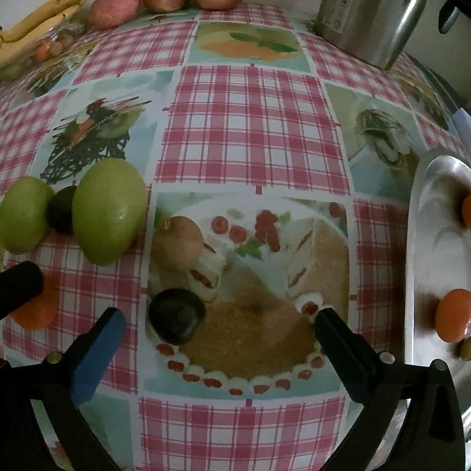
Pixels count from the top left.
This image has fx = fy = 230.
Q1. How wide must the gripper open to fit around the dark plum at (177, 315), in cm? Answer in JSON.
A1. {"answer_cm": 2.5}

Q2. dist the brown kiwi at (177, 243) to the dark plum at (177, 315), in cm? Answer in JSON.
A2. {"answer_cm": 3.3}

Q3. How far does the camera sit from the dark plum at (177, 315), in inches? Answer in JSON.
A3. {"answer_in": 3.8}

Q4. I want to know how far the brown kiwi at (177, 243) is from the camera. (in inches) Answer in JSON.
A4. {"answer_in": 3.9}

